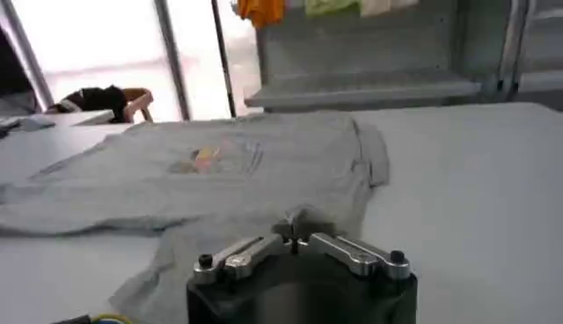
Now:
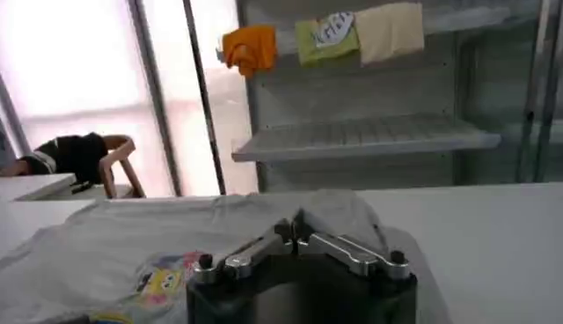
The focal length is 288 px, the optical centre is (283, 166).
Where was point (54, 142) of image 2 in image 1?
[80, 92]
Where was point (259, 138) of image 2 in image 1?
[268, 88]
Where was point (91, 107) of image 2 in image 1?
[109, 61]
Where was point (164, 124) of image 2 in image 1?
[178, 76]
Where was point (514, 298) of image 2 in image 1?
[430, 149]
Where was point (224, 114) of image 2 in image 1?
[235, 68]
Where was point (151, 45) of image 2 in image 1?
[166, 0]
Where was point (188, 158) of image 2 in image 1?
[201, 110]
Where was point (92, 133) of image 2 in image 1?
[112, 86]
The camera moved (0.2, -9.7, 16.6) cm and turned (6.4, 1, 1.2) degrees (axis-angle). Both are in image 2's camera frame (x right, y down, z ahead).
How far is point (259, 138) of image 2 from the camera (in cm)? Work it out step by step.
Match in image 1: (268, 88)
Lens distortion: small
Corrected for the turn = (268, 88) rotated by (-6.4, -1, -1.2) degrees = (262, 122)
Shift in y = 122 − 138 = -16 px
Pixels from centre = 122 − 166 = -44 px
Depth = (focal length × move down − pixels from centre × move ahead) / shift = (288 × (-9.7) − (-44) × 16.6) / (-16) = (-2793.6 − (-730.4)) / (-16) = -2063.2 / (-16) = 128.9 cm
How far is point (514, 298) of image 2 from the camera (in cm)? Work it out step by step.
Match in image 1: (430, 149)
Lens distortion: small
Corrected for the turn = (430, 149) rotated by (-6.4, -1, -1.2) degrees = (424, 178)
Shift in y = 178 − 298 = -120 px
Pixels from centre = 178 − 166 = 12 px
Depth = (focal length × move down − pixels from centre × move ahead) / shift = (288 × (-9.7) − 12 × 16.6) / (-120) = (-2793.6 − 199.2) / (-120) = -2992.8 / (-120) = 24.9 cm
